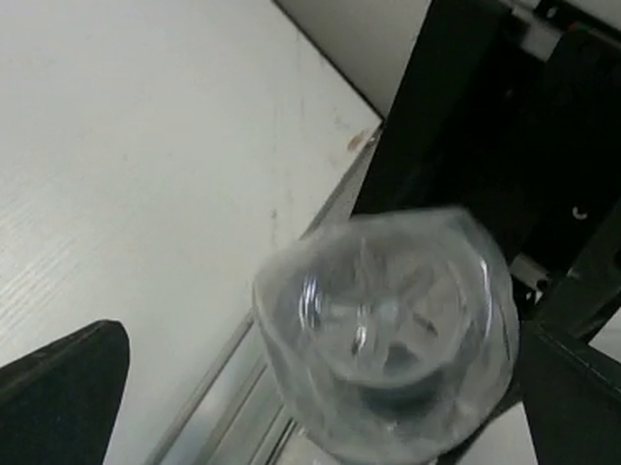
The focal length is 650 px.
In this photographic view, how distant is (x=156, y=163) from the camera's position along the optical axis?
1.660 feet

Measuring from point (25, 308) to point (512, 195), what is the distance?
315 mm

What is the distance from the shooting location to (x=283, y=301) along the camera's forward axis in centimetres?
13.5

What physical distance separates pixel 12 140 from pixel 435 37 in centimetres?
34.6

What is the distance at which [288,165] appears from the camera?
591 millimetres

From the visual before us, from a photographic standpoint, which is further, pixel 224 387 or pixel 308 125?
pixel 308 125

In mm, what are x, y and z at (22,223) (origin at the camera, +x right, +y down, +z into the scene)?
(-185, -6, 426)

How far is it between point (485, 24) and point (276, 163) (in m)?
0.411

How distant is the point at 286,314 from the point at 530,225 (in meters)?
0.117

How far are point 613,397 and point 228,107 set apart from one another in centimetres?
51.2

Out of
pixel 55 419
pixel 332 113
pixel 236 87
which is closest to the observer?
pixel 55 419

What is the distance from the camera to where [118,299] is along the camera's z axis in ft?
1.460

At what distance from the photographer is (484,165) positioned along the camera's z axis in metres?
0.217

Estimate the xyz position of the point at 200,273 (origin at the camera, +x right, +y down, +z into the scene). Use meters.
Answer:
(-0.083, 0.031, 0.493)

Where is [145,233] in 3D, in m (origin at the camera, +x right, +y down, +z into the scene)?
(-0.119, 0.001, 0.477)

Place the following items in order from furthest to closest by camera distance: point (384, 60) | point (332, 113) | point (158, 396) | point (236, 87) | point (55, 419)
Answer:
point (384, 60), point (332, 113), point (236, 87), point (158, 396), point (55, 419)

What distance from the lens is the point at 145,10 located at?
55.8 centimetres

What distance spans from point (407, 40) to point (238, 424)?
44.9 cm

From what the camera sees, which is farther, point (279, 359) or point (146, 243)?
point (146, 243)

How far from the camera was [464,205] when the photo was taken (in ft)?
0.748

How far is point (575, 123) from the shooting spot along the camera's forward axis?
190 mm

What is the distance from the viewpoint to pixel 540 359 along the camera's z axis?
0.128 meters

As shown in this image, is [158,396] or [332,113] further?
[332,113]
